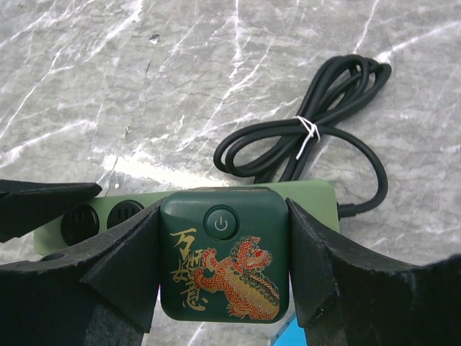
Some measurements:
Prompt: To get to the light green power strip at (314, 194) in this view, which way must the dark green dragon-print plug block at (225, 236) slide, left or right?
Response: right

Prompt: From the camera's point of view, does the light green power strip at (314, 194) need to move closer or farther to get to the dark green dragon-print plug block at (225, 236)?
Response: closer

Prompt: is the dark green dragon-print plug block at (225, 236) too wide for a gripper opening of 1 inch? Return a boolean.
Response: True

